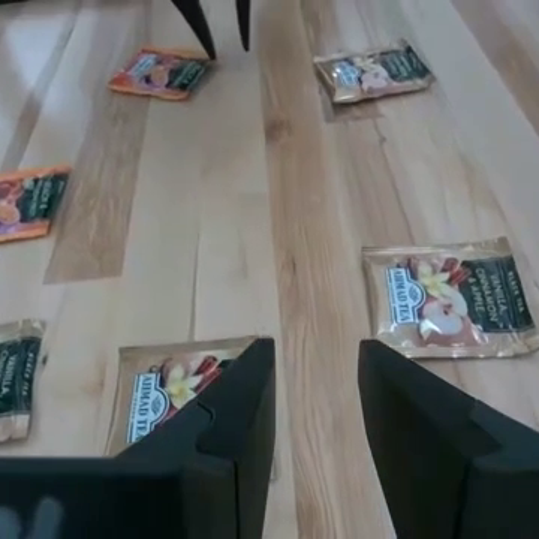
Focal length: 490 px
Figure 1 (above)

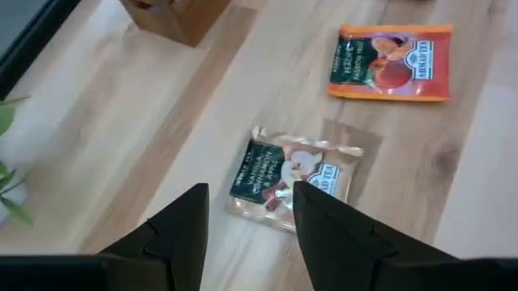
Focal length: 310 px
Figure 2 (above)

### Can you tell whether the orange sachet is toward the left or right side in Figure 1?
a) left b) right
a

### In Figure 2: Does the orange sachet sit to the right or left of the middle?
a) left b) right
b

